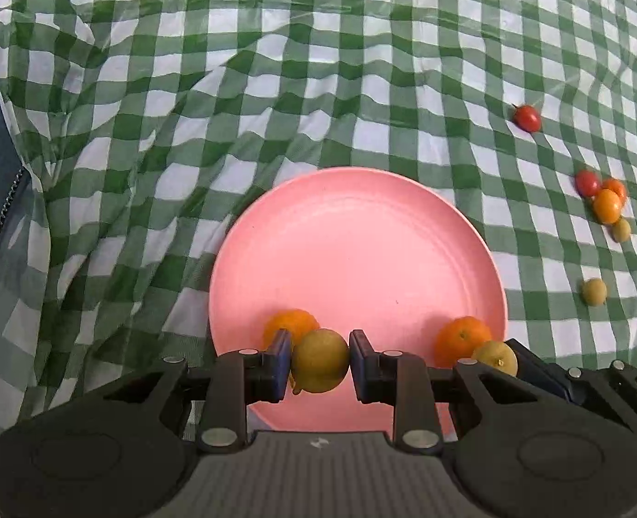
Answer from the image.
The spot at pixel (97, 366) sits 18.7 centimeters from the camera.
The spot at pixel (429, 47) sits 33.0 centimeters from the camera.
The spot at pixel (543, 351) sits 22.6 centimeters from the camera.
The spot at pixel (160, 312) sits 21.0 centimeters from the camera.
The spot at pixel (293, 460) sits 5.4 centimeters from the camera.
